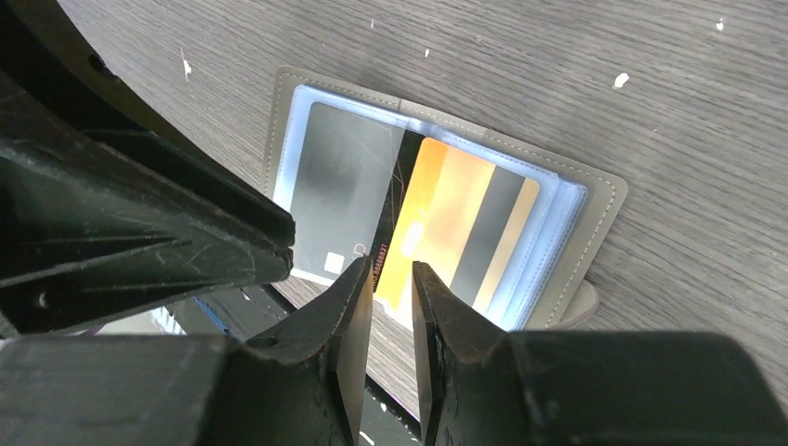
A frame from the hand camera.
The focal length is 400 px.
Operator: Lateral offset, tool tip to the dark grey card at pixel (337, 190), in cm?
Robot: Left by 2.5 cm
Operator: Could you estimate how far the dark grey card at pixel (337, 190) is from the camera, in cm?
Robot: 19.3 cm
